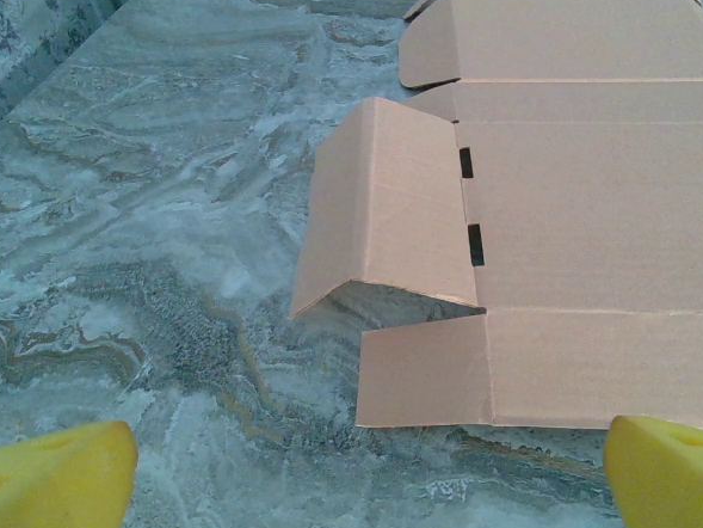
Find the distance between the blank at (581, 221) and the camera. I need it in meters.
That's 0.177 m.

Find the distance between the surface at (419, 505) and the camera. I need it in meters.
That's 0.138 m.

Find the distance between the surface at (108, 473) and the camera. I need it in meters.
That's 0.085 m.

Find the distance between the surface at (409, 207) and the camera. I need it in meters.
That's 0.175 m.

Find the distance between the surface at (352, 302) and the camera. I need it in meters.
That's 0.183 m.

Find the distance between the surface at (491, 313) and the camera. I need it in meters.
That's 0.157 m.

